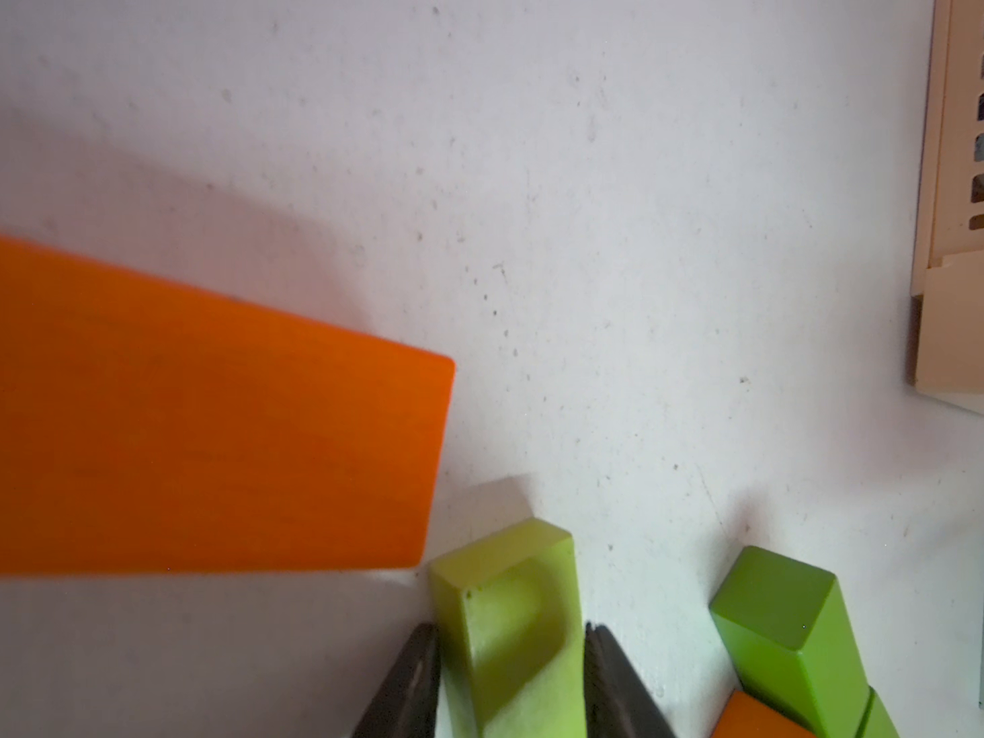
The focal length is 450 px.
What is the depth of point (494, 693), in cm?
9.1
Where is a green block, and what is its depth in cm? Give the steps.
Position in the image: (781, 617)
Endpoints: (740, 678), (852, 630)
Apparent span = √((852 − 740)² + (678 − 630)²) = 122 px
True span ≈ 4.0 cm
Depth = focal length × true span / apparent span = 450 × 4.0 / 122 = 14.8 cm
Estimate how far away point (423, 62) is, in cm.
9.0
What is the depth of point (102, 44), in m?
0.065
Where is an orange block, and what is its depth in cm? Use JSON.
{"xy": [104, 421], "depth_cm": 4.5}
